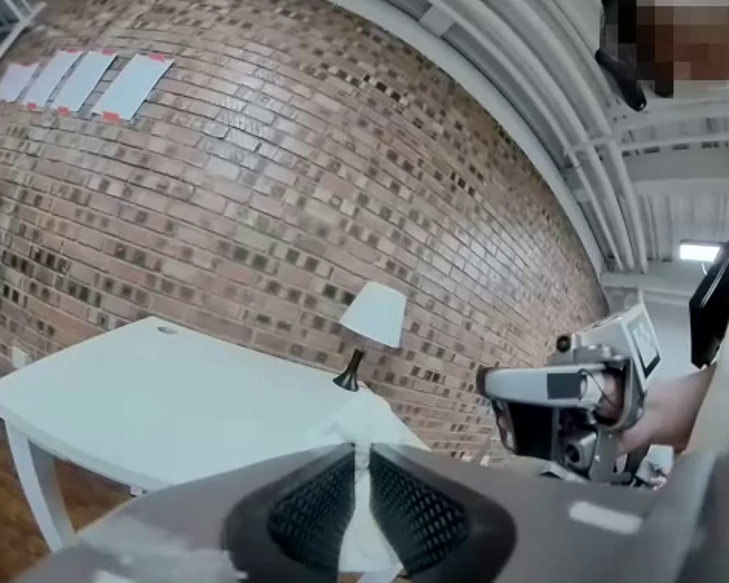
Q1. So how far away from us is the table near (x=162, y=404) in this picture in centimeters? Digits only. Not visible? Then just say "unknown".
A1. 26.9

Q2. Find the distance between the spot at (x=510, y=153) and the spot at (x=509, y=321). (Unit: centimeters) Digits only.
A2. 101.9

